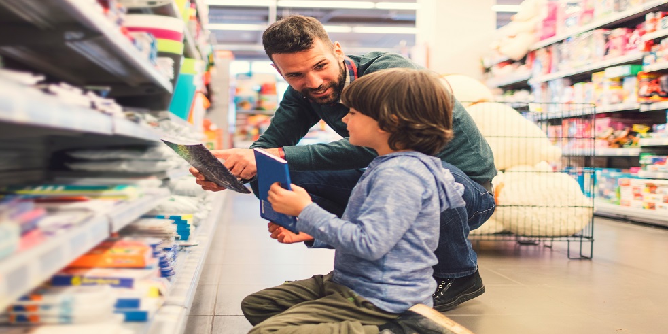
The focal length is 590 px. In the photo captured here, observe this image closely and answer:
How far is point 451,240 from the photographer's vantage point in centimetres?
197

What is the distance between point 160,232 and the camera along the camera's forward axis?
1664mm

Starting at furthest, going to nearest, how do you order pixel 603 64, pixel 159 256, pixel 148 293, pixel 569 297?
pixel 603 64, pixel 569 297, pixel 159 256, pixel 148 293

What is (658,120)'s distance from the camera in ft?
17.7

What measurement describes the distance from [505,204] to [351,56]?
1.46 meters

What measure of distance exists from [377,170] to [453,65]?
533 cm

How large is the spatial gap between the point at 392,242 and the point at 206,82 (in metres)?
3.98

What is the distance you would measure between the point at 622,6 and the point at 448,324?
14.9 feet

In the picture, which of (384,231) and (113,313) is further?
(384,231)

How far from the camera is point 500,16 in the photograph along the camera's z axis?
13.6 meters

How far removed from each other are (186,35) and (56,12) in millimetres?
1724

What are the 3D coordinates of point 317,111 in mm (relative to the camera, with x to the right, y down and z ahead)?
(-64, -214, 2283)

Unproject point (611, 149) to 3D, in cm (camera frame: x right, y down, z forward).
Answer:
(239, -15, 525)

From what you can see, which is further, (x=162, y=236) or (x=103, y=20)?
(x=162, y=236)

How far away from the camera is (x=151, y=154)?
175cm

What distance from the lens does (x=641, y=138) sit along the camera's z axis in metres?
5.00

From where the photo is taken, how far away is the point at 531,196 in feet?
10.6

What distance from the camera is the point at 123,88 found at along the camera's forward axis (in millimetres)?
2072

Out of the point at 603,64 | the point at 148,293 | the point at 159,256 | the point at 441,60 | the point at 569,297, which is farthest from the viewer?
the point at 441,60

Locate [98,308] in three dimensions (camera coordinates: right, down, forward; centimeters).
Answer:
(-45, 27, 110)

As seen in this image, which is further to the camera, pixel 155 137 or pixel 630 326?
pixel 630 326

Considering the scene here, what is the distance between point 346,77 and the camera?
6.82 ft

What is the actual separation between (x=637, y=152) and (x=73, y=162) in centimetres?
470
